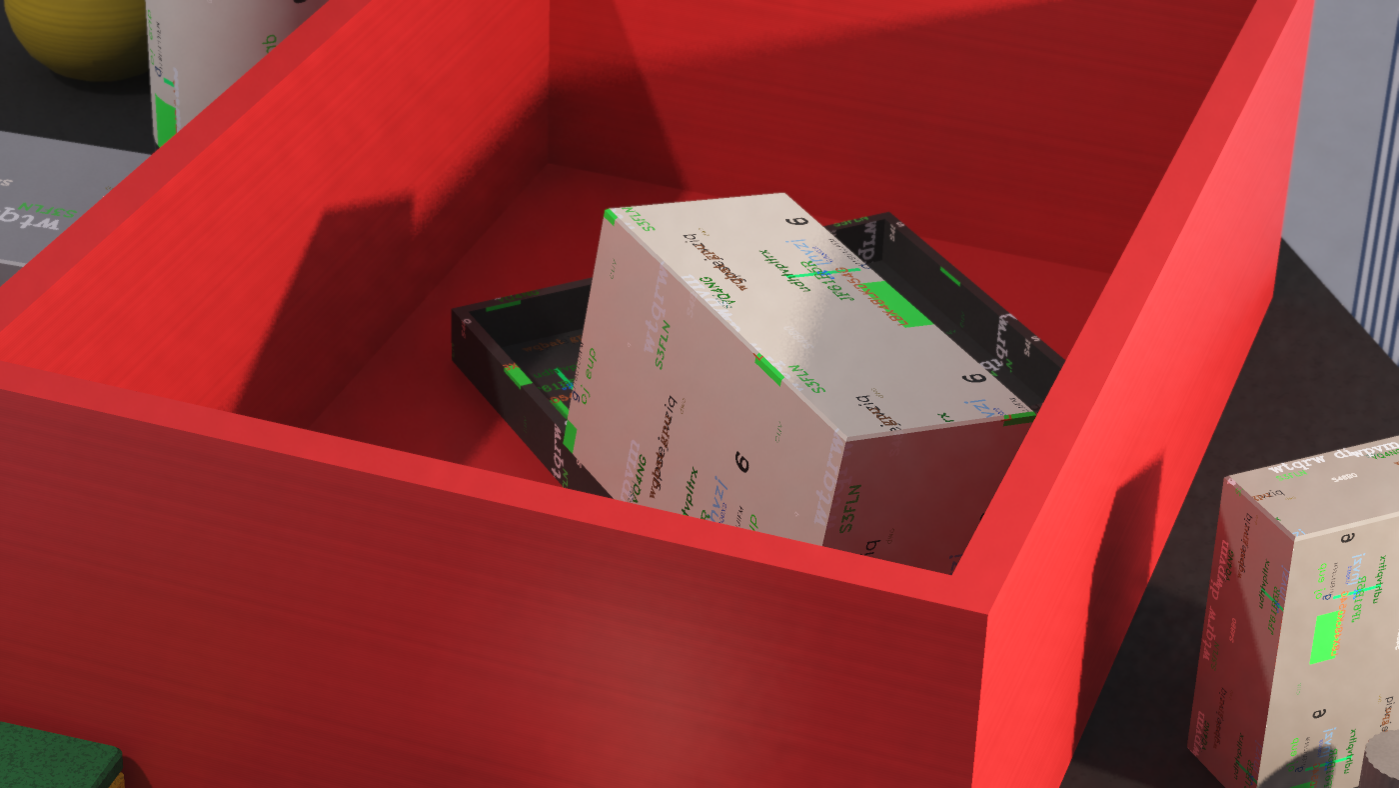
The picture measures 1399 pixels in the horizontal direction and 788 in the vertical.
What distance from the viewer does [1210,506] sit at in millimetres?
942

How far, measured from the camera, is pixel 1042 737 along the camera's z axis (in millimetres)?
784

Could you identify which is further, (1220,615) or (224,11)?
(224,11)

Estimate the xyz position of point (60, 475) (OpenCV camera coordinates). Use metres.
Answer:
(-0.148, 0.019, 0.752)

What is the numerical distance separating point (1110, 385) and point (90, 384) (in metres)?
0.24

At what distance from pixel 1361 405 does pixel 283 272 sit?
33.2 cm

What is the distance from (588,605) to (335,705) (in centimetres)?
7.7

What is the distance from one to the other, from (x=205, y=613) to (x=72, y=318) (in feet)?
0.30

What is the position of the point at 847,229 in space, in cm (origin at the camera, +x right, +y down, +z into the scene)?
(4.8, -5.3, 103.8)

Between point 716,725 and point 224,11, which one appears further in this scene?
point 224,11

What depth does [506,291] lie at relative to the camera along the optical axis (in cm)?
103.1

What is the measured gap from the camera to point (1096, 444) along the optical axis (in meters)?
0.77

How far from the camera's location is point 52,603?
773mm

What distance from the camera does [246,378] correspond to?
90.8 cm

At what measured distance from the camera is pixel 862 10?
104.0 centimetres

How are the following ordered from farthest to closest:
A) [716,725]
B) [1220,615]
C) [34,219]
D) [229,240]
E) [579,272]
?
[579,272] → [34,219] → [229,240] → [1220,615] → [716,725]

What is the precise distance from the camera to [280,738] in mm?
768

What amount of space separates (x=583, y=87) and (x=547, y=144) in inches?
1.05

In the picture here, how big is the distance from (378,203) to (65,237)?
6.94 inches

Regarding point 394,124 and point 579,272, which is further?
point 579,272

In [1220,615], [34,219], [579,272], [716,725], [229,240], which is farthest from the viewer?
[579,272]

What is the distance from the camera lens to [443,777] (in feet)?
2.48

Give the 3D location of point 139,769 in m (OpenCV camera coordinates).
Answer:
(-0.136, 0.091, 0.790)
